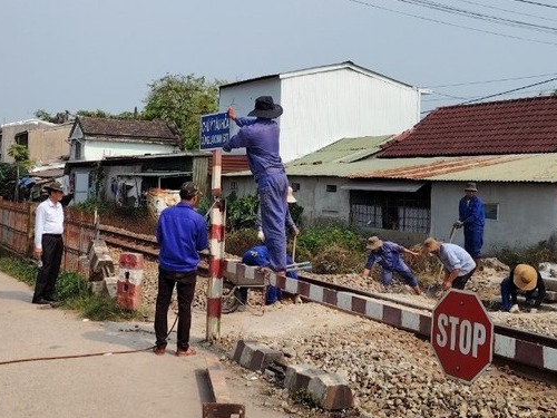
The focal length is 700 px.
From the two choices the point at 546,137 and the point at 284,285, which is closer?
the point at 284,285

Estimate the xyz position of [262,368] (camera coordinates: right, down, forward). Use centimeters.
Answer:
(-16, 148, 654)

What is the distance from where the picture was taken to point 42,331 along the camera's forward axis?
26.0ft

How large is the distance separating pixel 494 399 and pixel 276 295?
4366 mm

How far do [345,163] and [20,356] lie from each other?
67.8 feet

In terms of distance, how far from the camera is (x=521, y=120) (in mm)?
24978

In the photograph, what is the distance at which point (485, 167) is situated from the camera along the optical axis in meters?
20.3

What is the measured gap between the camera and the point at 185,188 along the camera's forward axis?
704 centimetres

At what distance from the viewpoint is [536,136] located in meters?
23.7

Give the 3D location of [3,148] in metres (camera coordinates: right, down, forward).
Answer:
(-25.05, -5.47, 61.51)

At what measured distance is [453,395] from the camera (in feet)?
19.6

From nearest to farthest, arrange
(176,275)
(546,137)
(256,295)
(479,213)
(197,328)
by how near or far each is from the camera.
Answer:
(176,275), (197,328), (256,295), (479,213), (546,137)

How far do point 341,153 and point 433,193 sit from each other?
10.6 m

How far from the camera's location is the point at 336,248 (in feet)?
55.7

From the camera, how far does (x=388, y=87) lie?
3602 centimetres

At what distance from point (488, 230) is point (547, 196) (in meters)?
1.86

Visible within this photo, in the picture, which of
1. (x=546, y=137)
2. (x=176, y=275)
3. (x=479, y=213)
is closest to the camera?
(x=176, y=275)

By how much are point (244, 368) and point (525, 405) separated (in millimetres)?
2454

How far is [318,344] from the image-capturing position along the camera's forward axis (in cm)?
757

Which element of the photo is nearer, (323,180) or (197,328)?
(197,328)

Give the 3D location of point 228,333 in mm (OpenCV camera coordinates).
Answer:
(-589, 1453, 8177)

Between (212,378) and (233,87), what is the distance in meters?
30.5

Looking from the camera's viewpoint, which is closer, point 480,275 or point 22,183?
point 480,275
